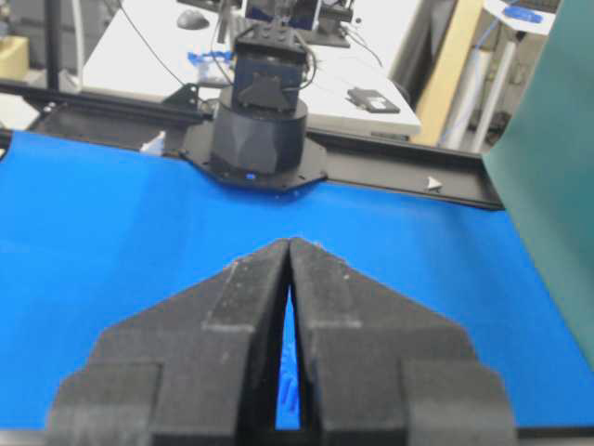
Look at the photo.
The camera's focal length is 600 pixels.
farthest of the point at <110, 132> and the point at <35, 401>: The point at <110, 132>
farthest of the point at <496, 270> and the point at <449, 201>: The point at <449, 201>
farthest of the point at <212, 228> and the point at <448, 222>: The point at <448, 222>
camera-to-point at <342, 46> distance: 145.6 cm
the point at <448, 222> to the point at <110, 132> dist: 43.7 cm
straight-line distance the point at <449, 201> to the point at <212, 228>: 30.2 cm
